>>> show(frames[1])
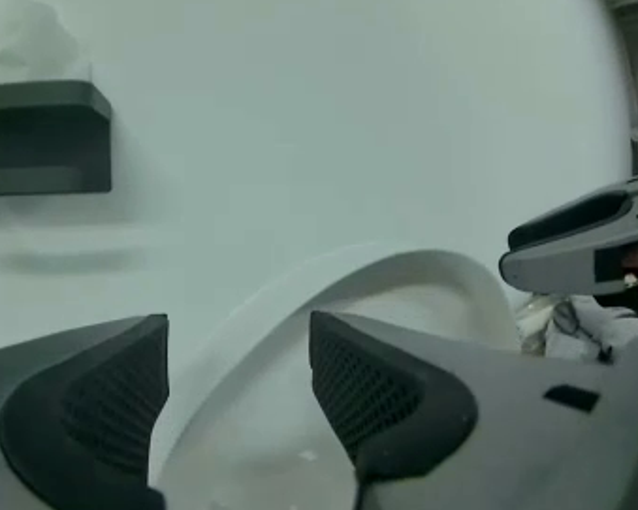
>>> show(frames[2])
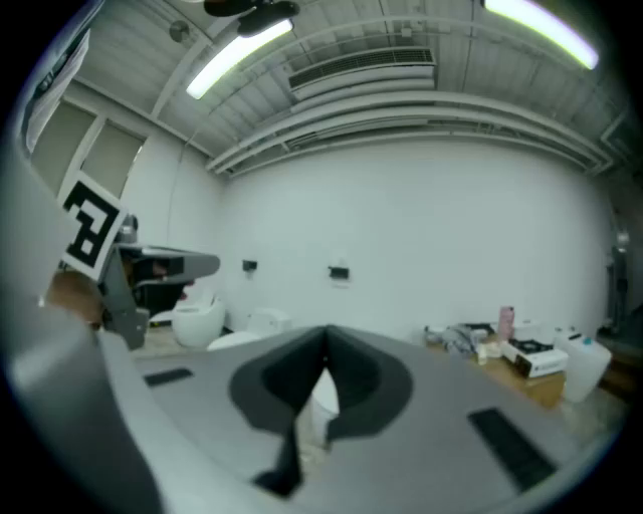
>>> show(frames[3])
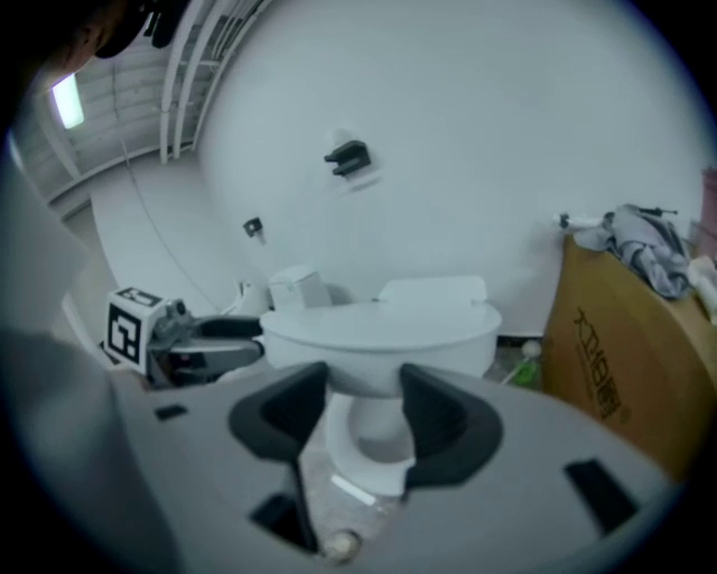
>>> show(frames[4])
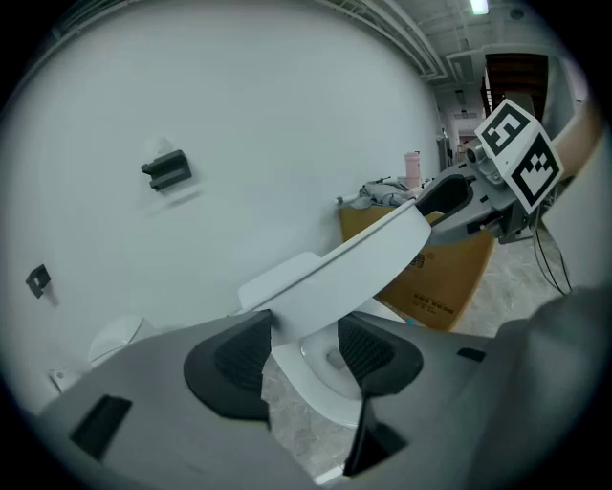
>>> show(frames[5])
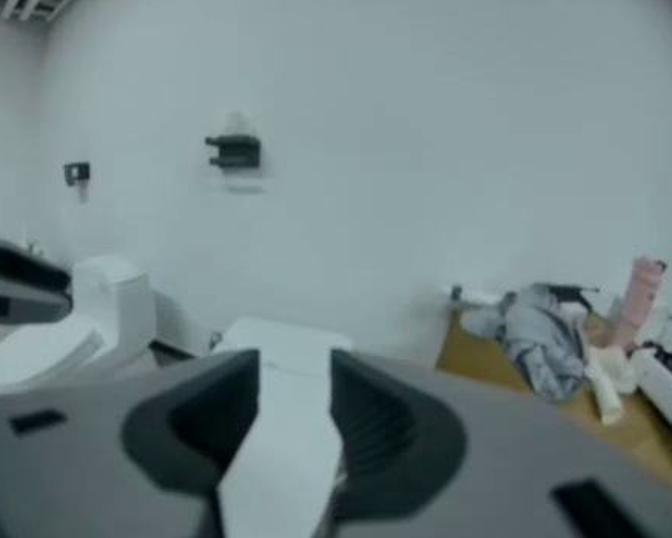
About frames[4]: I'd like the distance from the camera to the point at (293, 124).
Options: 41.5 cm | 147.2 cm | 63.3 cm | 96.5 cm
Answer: 63.3 cm
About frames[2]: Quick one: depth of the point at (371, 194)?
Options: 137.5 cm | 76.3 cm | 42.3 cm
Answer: 137.5 cm
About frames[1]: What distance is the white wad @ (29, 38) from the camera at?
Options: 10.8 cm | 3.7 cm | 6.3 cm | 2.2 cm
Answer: 10.8 cm
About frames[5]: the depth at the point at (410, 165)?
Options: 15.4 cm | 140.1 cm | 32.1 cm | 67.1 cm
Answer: 67.1 cm
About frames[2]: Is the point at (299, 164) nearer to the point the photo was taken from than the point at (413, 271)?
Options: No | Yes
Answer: No
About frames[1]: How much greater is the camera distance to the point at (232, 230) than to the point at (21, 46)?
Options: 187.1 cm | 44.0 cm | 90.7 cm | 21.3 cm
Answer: 21.3 cm
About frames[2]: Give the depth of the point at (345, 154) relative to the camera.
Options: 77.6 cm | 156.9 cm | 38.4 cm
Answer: 156.9 cm
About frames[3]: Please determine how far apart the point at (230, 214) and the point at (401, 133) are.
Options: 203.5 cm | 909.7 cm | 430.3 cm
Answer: 203.5 cm
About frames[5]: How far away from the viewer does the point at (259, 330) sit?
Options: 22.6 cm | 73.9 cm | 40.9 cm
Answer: 73.9 cm
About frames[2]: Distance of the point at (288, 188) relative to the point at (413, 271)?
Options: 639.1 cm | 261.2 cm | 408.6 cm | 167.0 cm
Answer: 167.0 cm
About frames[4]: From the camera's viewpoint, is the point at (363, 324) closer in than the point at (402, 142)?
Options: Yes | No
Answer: Yes
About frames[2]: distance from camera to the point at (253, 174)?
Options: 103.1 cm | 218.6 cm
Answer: 218.6 cm
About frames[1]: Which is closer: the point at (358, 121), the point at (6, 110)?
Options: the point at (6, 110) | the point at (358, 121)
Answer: the point at (6, 110)
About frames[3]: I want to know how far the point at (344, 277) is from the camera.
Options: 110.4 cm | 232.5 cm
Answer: 110.4 cm
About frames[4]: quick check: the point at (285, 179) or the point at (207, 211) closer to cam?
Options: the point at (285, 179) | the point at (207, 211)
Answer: the point at (207, 211)
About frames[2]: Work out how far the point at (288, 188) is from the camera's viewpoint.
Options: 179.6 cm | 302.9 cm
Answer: 179.6 cm
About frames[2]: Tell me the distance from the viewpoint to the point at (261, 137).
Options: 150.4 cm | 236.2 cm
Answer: 150.4 cm
